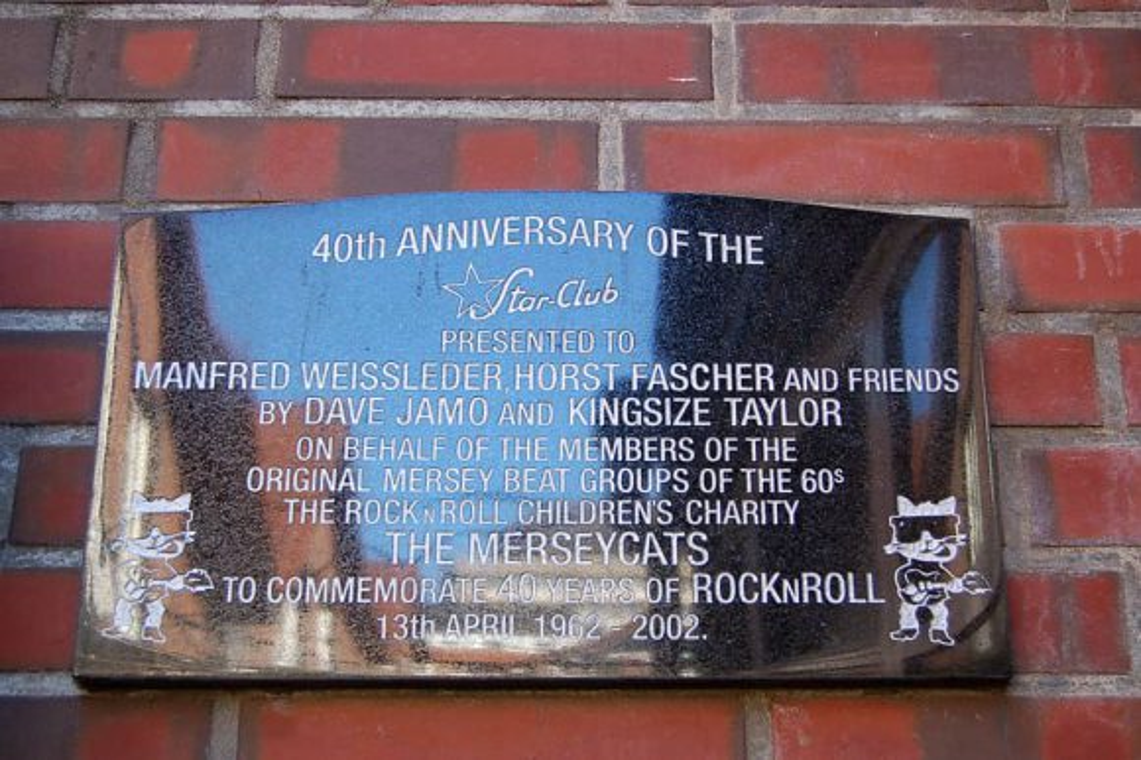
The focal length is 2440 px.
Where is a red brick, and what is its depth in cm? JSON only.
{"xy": [366, 158], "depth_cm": 133.5}
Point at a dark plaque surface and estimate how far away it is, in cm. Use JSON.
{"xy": [541, 445], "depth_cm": 124.7}
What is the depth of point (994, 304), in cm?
130.8
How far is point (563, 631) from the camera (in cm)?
121.8
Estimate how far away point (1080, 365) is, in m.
1.296
